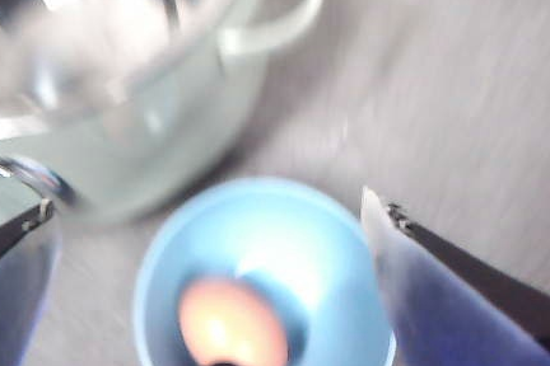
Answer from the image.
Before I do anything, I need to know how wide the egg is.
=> 38 mm.
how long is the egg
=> 55 mm.
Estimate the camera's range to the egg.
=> 283 mm.
